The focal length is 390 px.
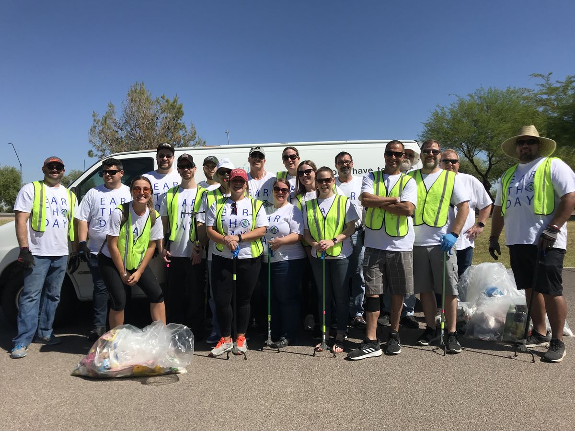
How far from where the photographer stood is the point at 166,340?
11.7ft

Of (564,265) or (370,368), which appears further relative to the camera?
(564,265)

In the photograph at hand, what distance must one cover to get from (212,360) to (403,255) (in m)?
2.14

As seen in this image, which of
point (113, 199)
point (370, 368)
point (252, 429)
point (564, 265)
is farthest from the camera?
point (564, 265)

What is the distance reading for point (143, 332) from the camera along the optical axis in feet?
11.9

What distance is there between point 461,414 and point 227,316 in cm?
220

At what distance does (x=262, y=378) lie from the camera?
339 centimetres

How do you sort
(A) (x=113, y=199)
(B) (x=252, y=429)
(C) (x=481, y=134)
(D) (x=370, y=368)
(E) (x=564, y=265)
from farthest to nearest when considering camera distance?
(C) (x=481, y=134), (E) (x=564, y=265), (A) (x=113, y=199), (D) (x=370, y=368), (B) (x=252, y=429)

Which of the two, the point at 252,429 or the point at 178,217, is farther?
the point at 178,217

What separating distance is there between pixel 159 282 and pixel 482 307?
3.73 m

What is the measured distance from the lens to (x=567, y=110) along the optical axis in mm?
22656

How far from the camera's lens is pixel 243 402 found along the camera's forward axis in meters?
2.97

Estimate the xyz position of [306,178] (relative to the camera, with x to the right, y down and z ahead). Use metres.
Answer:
(0.21, -0.40, 4.25)

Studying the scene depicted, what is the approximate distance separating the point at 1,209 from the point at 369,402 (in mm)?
66252

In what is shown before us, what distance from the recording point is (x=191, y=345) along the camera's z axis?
3.68 m

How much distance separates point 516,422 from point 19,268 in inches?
198

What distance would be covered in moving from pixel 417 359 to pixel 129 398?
102 inches

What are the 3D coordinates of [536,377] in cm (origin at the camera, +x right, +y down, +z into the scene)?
(212, 138, 331)

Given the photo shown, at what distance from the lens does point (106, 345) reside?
3504 mm

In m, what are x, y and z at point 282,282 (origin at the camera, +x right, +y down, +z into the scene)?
(-0.05, 0.69, 4.02)

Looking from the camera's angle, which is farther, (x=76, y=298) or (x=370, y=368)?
(x=76, y=298)

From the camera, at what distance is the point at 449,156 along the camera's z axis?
4.91 meters

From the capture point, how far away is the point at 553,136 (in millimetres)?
22828
